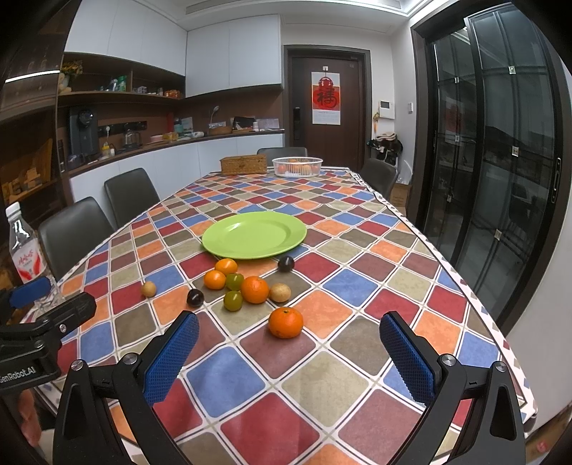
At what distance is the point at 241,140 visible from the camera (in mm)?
1985

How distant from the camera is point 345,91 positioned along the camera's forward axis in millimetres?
2057

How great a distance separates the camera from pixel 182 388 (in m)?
0.177

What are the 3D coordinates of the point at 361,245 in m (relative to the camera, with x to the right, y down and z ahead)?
(0.150, -0.003, 0.439)

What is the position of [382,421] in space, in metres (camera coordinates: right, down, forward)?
(0.087, 0.164, 0.144)

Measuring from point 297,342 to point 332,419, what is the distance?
102 mm

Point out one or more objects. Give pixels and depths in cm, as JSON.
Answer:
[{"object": "checkered tablecloth", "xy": [250, 386], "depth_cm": 18.8}, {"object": "green plate", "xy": [255, 233], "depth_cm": 48.0}]

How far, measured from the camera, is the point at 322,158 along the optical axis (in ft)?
8.139

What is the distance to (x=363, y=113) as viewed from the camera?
2.136 m

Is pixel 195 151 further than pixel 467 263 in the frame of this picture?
Yes

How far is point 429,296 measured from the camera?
0.961 ft

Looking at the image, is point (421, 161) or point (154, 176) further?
point (421, 161)

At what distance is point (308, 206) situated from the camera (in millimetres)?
651

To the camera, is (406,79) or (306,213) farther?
(406,79)

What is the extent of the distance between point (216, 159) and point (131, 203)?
125.5 centimetres

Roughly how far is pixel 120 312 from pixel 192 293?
0.139 m

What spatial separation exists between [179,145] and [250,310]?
1902 mm

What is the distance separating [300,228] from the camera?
0.469 meters
